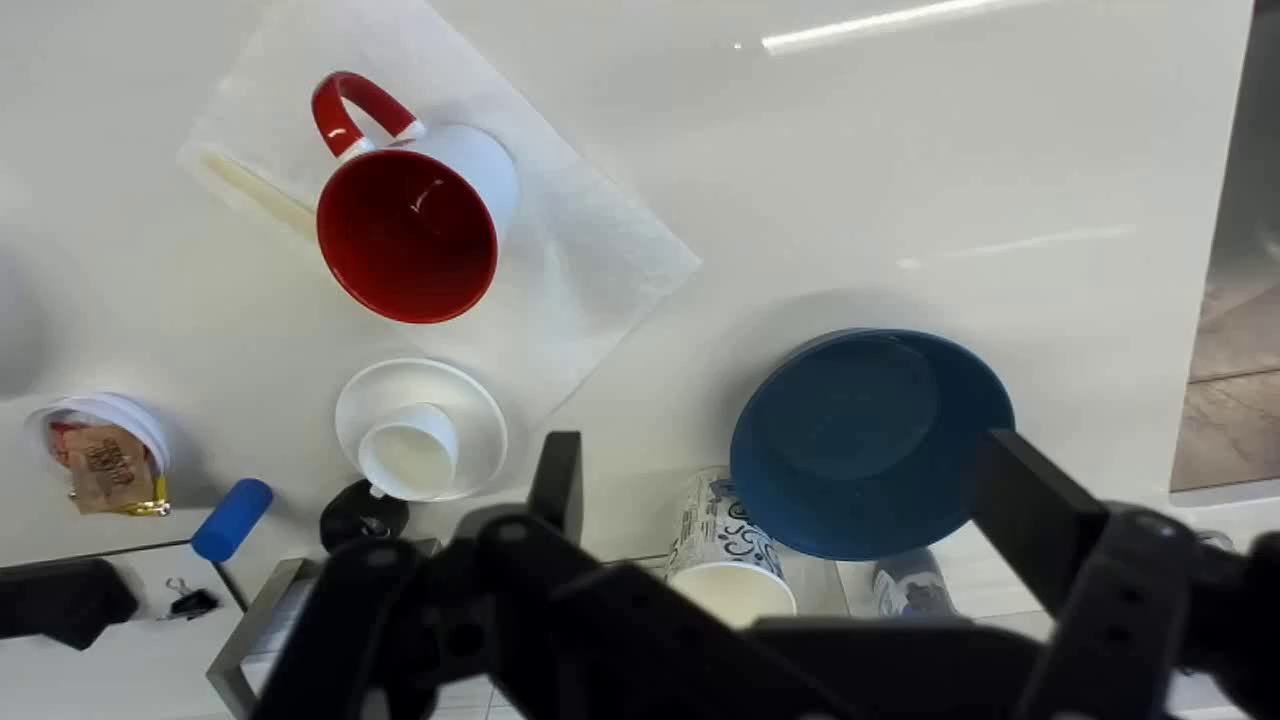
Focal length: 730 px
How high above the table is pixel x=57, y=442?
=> It's 20 millimetres up.
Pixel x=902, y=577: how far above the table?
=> Its height is 29 millimetres.
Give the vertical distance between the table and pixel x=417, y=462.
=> It's 28 millimetres up.
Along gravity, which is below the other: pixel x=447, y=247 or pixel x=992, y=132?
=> It's pixel x=992, y=132.
